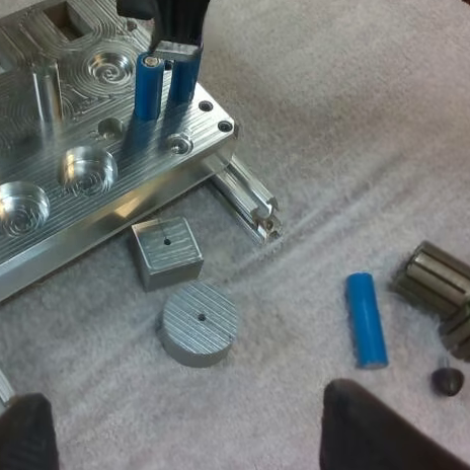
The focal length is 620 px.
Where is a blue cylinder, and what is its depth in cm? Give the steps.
Location: (361, 292)
Edges: (357, 274), (374, 368)
Size in the image = sqrt((374 - 357)**2 + (368 - 274)**2) = 96 px
Physical size ~ 6.5 cm
Distance from the camera = focal length * physical size / size in the image = 620 * 6.5 / 96 = 42.0 cm
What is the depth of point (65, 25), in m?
0.489
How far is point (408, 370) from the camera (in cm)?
41.8
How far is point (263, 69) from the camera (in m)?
0.543
